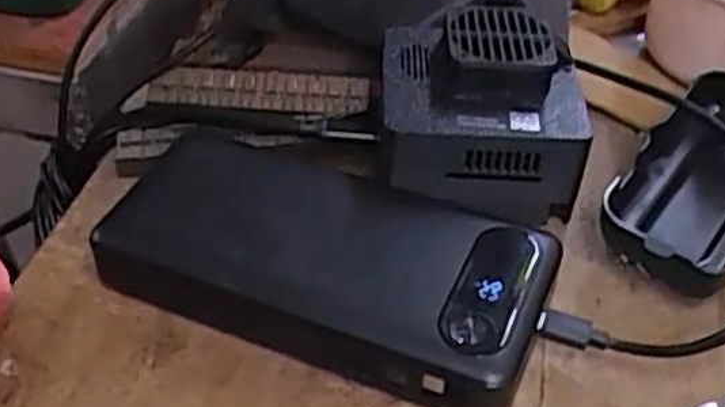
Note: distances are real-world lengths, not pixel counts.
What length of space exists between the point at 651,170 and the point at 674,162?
1.5 centimetres

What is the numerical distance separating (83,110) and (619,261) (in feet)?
1.024

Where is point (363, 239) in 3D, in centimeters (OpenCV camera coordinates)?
(0.0, 1.2, 30.5)

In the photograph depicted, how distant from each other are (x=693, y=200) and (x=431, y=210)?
11.8cm

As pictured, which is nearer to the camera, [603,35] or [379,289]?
[379,289]

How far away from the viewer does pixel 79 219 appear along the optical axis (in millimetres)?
347

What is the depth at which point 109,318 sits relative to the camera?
0.311 meters

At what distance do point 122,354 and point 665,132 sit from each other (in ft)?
0.722

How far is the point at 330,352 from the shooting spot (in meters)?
0.290

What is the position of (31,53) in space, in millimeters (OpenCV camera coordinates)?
(-183, -83, 487)

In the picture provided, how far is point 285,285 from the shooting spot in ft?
0.956

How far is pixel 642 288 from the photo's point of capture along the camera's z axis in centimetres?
32.4

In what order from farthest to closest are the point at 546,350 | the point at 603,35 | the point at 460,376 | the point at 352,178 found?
the point at 603,35 → the point at 352,178 → the point at 546,350 → the point at 460,376

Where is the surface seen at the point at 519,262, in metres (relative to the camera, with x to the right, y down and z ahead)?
(0.051, 0.019, 0.298)

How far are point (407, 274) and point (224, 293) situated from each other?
0.201ft

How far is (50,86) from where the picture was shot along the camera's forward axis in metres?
0.501

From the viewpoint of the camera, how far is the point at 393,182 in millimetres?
324

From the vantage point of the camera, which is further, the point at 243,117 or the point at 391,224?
the point at 243,117

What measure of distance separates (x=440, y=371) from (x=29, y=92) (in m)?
0.339

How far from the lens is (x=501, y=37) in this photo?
339 mm

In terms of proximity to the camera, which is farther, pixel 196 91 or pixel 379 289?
pixel 196 91

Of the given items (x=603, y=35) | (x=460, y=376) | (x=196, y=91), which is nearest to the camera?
(x=460, y=376)

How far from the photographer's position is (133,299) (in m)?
0.316
